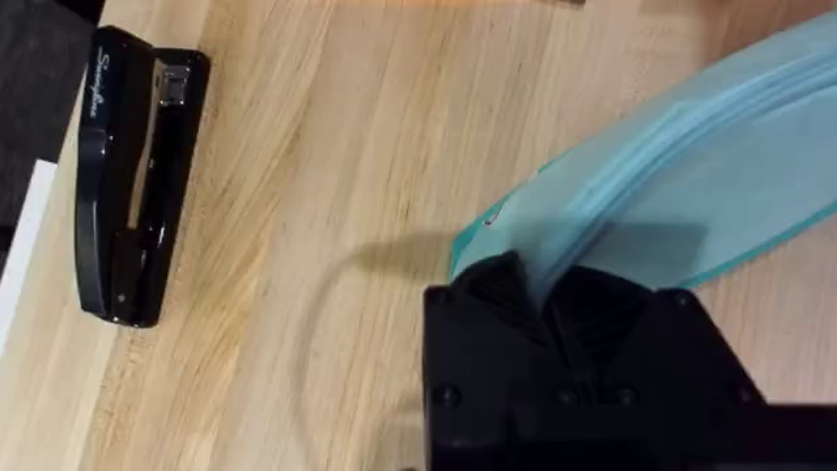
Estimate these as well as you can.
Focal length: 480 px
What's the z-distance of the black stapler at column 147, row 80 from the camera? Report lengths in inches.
About 11.3 inches
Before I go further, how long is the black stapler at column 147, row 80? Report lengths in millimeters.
About 164 millimeters
